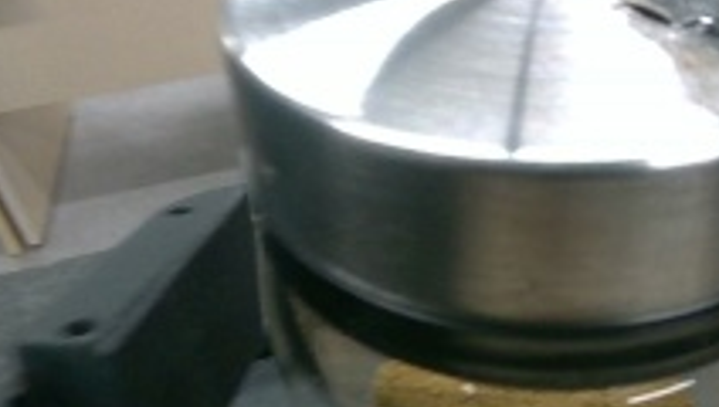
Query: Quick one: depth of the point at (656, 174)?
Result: about 56 mm
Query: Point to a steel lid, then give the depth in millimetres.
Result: (540, 201), 59 mm
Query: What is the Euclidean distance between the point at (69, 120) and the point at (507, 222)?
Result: about 2099 mm
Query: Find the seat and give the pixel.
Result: not visible
